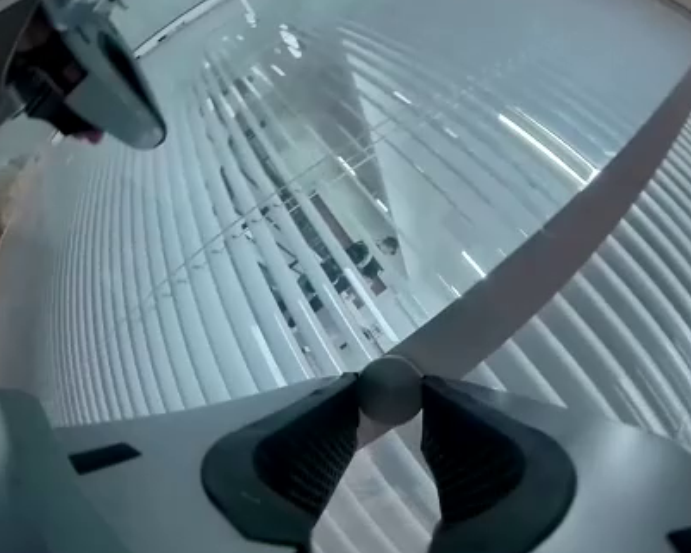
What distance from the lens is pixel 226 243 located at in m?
0.213

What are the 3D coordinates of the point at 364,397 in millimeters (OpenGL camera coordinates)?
(7, -54, -113)

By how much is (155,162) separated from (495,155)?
0.401 metres

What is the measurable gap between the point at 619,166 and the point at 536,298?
0.436ft

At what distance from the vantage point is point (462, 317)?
0.131 meters

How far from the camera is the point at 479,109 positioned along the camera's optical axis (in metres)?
0.179

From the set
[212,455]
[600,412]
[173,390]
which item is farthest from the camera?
[173,390]

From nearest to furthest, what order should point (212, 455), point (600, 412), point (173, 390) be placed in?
point (212, 455) < point (600, 412) < point (173, 390)

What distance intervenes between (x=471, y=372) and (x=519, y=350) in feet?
0.097

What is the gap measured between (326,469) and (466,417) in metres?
0.057

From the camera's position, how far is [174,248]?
0.759ft

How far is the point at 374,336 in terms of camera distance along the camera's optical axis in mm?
154

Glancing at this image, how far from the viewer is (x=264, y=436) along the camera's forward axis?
0.065 m

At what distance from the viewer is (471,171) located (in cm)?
16.4

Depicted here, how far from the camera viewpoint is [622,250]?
4.34 inches

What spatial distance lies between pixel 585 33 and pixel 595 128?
22.6cm

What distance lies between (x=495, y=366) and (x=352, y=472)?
9.9 centimetres

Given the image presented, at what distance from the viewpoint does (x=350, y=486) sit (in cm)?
13.0

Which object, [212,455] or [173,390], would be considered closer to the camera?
[212,455]

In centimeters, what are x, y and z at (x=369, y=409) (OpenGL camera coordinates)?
(1.0, -6.0, -11.3)

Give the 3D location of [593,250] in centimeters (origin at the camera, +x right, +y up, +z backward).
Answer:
(14.8, 1.2, -11.4)

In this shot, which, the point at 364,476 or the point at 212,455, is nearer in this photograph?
the point at 212,455

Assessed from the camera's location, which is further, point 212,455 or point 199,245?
point 199,245
